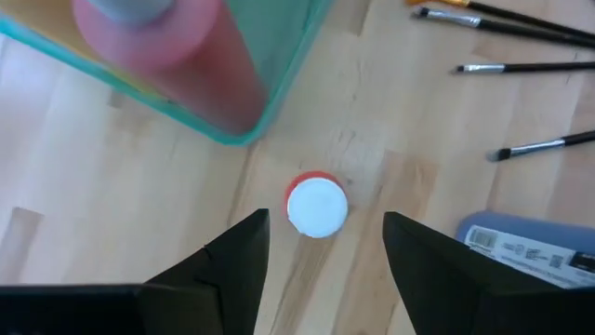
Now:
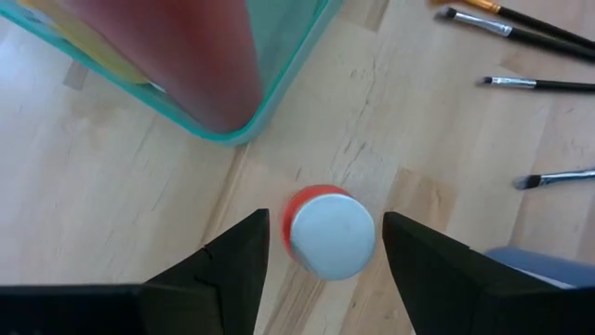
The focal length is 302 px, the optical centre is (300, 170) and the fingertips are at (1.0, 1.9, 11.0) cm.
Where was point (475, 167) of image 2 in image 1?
[453, 146]
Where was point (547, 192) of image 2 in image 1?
[518, 162]
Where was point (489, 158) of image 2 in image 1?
[465, 137]
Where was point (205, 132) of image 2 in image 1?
[223, 137]
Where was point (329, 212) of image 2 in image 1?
[312, 192]
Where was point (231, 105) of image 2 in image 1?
[241, 115]
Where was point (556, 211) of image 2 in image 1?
[527, 178]
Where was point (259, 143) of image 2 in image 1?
[268, 139]
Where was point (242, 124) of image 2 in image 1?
[251, 126]
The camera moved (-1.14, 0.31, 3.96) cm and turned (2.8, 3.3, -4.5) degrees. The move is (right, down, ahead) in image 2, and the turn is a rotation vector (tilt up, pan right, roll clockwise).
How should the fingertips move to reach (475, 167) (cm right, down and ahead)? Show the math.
Same point in image 1: (453, 146)
Lens distortion: small
With the camera's turn undone = (453, 146) rotated by (-2.8, -3.3, 4.5) degrees = (432, 172)
Parallax in x = 432 - 475 = -43 px
Pixels from centre = 432 - 300 = 132 px
Depth = (focal length * move right - pixels from centre * move ahead) / parallax = (302 * (-1.14) - 132 * 3.96) / (-43) = (-344.28 - 522.72) / (-43) = -867 / (-43) = 20.2 cm
Right of the camera ≈ 11.9 cm
Down from the camera ≈ -0.2 cm
Offset = (right, down, depth) - fingertips = (11.9, -0.2, 20.2) - (1.0, 1.9, 11.0) = (10.9, -2.1, 9.2) cm
If I closed now, would that point be between the fingertips? no
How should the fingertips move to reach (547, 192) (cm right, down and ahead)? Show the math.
Same point in image 1: (518, 162)
Lens distortion: small
With the camera's turn undone = (518, 162) rotated by (-2.8, -3.3, 4.5) degrees = (492, 193)
Parallax in x = 492 - 547 = -55 px
Pixels from centre = 492 - 300 = 192 px
Depth = (focal length * move right - pixels from centre * move ahead) / parallax = (302 * (-1.14) - 192 * 3.96) / (-55) = (-344.28 - 760.32) / (-55) = -1104.6 / (-55) = 20.1 cm
Right of the camera ≈ 16.7 cm
Down from the camera ≈ 1.5 cm
Offset = (right, down, depth) - fingertips = (16.7, 1.5, 20.1) - (1.0, 1.9, 11.0) = (15.7, -0.4, 9.1) cm
If I closed now, would that point be between the fingertips? no
